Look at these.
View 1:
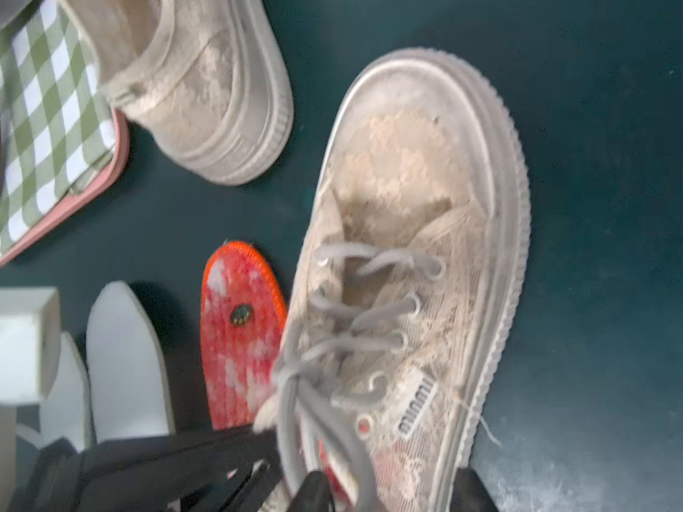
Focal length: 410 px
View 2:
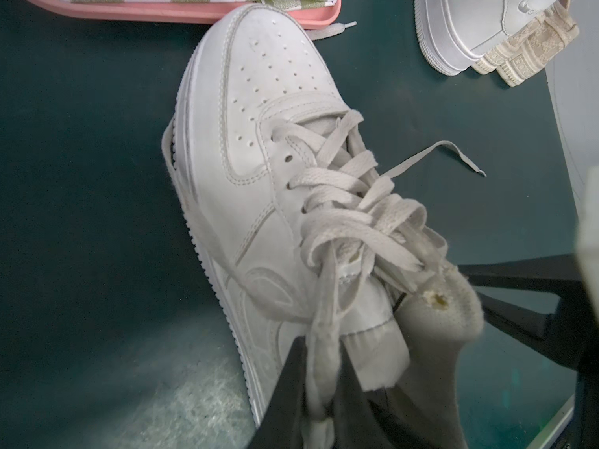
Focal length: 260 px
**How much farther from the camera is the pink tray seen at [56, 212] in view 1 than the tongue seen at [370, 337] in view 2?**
24.6 centimeters

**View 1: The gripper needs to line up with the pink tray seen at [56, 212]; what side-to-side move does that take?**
left by 26.3 centimeters

